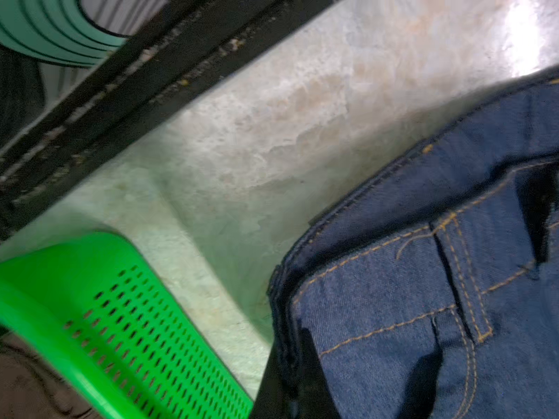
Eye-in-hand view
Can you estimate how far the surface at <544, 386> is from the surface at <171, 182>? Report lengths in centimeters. approximately 28 cm
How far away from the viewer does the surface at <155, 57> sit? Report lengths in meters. approximately 0.20 m
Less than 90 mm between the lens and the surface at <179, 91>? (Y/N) N
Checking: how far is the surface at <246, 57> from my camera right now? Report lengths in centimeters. approximately 15 cm
